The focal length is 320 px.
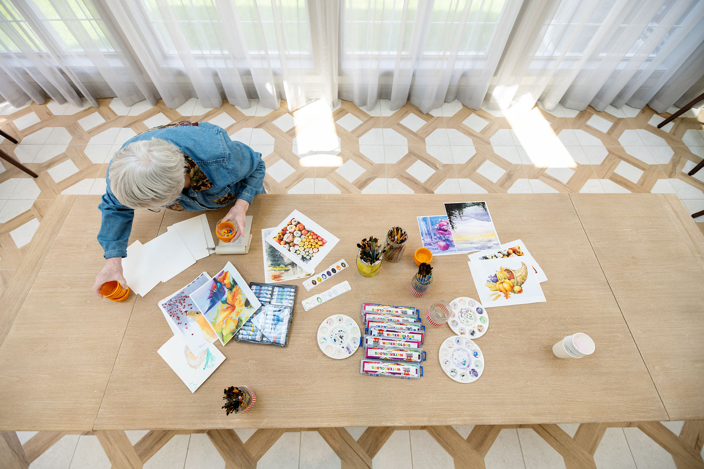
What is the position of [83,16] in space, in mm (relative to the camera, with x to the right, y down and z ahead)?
(-1888, -1535, 2275)

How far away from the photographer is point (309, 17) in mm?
2334

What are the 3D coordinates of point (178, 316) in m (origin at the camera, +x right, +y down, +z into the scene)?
(-0.69, 0.32, 1.28)

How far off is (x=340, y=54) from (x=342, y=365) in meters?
2.40

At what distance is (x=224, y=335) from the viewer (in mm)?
1234

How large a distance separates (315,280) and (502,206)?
36.8 inches

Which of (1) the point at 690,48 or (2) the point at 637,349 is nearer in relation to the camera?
(2) the point at 637,349

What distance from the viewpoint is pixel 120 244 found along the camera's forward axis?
134 cm

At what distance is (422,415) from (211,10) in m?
2.71

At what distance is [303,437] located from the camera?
1760mm

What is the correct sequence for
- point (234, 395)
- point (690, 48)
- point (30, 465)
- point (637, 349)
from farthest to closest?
point (690, 48), point (30, 465), point (637, 349), point (234, 395)

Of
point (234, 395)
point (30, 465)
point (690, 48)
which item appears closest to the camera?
point (234, 395)

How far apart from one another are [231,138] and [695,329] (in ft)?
9.98

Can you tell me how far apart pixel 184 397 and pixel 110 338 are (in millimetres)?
387

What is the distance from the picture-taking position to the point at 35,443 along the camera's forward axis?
1.73m

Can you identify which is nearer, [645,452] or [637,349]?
[637,349]

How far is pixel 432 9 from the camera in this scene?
2201 mm

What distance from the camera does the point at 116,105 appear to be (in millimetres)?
2924

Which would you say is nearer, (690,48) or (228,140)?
(228,140)

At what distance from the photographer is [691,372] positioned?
121 cm

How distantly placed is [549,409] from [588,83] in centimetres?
277

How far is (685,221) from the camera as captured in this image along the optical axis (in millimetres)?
1496

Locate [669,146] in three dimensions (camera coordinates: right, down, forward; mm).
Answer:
(2675, -741, 2721)
